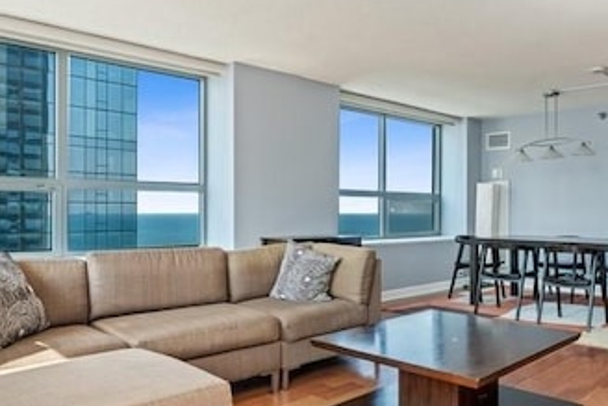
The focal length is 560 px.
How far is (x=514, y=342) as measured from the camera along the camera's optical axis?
2564mm

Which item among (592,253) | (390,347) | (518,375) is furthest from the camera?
(592,253)

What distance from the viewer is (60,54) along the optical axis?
4.68 metres

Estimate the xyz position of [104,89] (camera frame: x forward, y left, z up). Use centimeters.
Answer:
(491, 154, 91)

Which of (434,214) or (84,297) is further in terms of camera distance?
(434,214)

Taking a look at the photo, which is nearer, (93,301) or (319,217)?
(93,301)

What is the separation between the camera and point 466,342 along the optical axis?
8.57 ft

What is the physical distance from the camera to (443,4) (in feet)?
11.2

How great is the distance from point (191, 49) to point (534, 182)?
4691mm

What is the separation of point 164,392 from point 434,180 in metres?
6.25

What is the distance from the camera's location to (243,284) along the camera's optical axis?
4001 mm

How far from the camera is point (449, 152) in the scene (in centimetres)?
777

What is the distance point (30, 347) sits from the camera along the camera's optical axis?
2.92m

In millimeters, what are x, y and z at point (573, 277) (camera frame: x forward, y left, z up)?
(4879, -2554, -706)

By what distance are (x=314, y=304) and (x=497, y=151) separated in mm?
4868

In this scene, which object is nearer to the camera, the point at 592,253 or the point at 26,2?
the point at 26,2

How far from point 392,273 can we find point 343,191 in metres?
1.13

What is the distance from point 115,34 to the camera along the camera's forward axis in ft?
14.9

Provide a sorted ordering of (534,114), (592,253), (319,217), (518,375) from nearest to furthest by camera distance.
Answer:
(518,375) → (592,253) → (319,217) → (534,114)

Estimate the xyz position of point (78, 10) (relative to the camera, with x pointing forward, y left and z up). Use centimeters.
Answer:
(404, 142, 126)

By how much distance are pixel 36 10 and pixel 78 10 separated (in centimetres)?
28

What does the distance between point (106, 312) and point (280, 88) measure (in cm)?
278

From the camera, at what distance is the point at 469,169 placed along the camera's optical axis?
7.57 m
